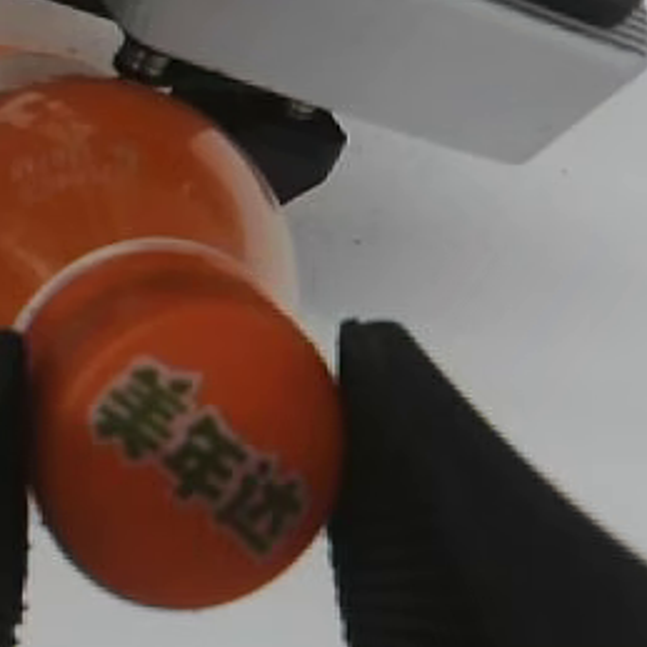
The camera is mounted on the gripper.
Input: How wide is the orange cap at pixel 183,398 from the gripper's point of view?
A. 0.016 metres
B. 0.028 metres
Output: B
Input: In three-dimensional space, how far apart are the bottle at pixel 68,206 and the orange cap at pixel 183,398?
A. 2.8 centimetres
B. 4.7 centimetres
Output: B
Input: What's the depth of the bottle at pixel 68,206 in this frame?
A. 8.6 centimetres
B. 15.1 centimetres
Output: B
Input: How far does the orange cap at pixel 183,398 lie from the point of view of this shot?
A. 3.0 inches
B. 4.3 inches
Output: B
